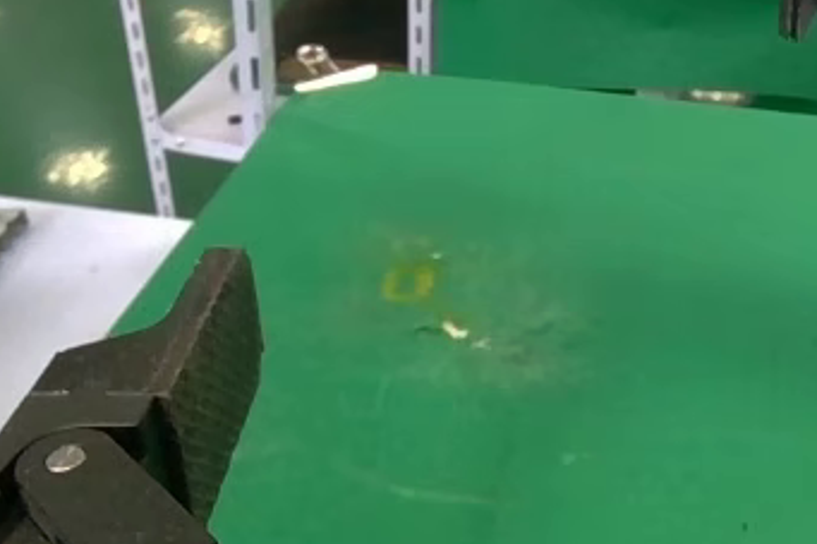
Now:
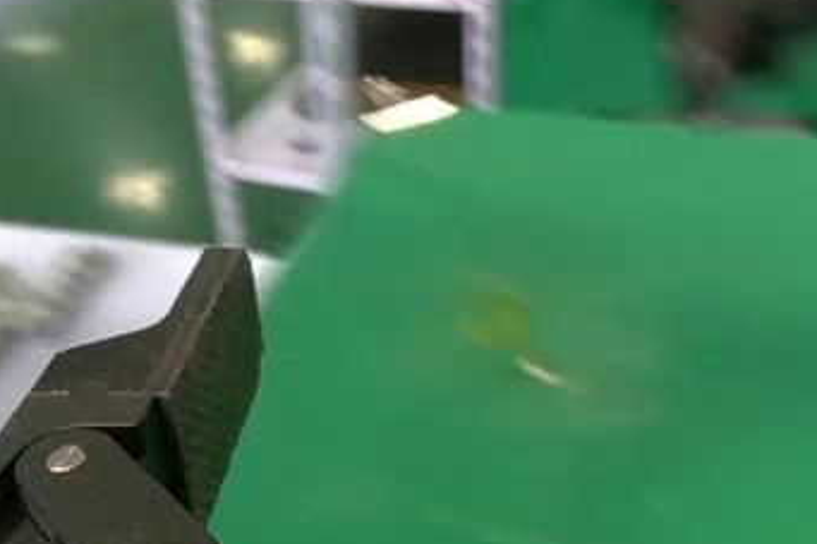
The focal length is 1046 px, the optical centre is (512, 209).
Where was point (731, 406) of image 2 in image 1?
[651, 365]
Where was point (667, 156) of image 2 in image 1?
[597, 124]
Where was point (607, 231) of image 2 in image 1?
[534, 195]
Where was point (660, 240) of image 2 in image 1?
[586, 205]
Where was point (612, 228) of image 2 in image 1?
[539, 192]
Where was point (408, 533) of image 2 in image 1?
[319, 488]
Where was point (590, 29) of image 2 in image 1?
[530, 4]
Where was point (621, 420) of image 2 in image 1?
[540, 379]
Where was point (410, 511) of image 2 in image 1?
[322, 467]
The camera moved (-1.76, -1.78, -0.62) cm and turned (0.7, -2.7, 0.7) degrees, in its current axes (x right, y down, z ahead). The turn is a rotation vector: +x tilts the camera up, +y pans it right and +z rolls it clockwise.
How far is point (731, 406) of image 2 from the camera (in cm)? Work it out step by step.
Match in image 1: (651, 365)
Lens distortion: small
Without the rotation = (651, 365) rotated by (-0.7, 2.7, -0.7) degrees = (704, 377)
Shift in y = 377 - 406 = -29 px
Pixels from centre = 377 - 209 = 168 px
Depth = (focal length * move down - pixels from centre * move ahead) / shift = (1046 * (-1.78) - 168 * (-0.62)) / (-29) = (-1861.88 - (-104.16)) / (-29) = -1757.72 / (-29) = 60.6 cm
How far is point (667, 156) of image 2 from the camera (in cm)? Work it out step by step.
Match in image 1: (597, 124)
Lens distortion: small
Without the rotation = (597, 124) rotated by (-0.7, 2.7, -0.7) degrees = (646, 135)
Shift in x = 646 - 667 = -21 px
Pixels from centre = 646 - 512 = 134 px
Depth = (focal length * move right - pixels from centre * move ahead) / shift = (1046 * (-1.76) - 134 * (-0.62)) / (-21) = (-1840.96 - (-83.08)) / (-21) = -1757.88 / (-21) = 83.7 cm
